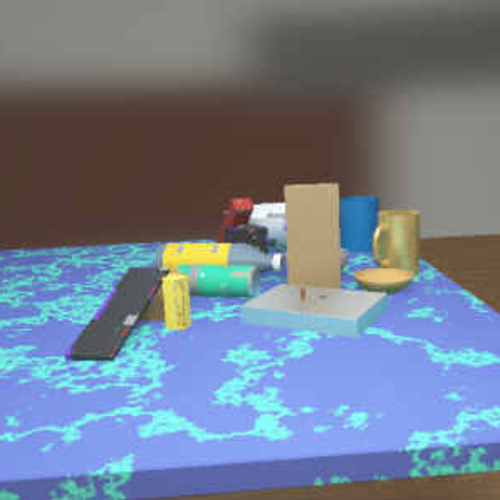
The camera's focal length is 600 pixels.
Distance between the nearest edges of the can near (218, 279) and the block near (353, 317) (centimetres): 3.7
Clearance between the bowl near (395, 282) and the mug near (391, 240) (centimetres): 1.7
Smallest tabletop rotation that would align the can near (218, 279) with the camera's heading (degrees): 72
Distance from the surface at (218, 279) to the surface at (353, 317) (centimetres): 26.9
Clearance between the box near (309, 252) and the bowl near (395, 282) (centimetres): 2.4
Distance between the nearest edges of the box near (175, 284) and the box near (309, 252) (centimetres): 18.2
